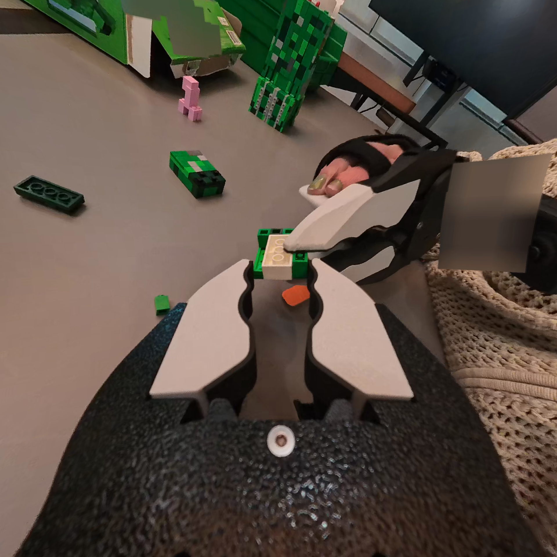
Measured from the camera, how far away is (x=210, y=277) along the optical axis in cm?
18.6

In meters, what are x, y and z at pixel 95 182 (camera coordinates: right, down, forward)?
(-0.149, -0.078, 0.190)

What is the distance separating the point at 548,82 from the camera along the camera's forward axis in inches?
28.91

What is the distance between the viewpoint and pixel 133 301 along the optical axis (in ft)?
0.498

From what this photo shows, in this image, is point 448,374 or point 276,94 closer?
point 448,374

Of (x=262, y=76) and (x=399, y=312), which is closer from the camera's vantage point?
(x=399, y=312)

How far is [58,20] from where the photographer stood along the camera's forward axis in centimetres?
29.0

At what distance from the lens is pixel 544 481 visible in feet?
0.537

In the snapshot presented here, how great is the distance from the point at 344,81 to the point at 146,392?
2.970 ft

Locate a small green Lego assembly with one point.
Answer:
[262,262]

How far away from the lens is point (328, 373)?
68 millimetres

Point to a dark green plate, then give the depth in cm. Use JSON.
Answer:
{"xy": [48, 194], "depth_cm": 16.0}

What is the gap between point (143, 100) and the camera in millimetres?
283

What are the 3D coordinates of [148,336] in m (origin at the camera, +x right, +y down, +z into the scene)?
(-0.044, 0.020, 0.078)

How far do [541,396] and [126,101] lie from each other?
1.513ft

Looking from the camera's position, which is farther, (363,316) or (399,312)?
(399,312)

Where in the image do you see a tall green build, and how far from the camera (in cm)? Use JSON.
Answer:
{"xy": [289, 66], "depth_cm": 34.7}

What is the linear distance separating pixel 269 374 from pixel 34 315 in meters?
0.139

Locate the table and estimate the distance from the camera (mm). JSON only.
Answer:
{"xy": [90, 256], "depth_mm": 157}

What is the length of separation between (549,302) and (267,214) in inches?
9.94

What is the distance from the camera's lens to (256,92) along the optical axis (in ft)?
1.218
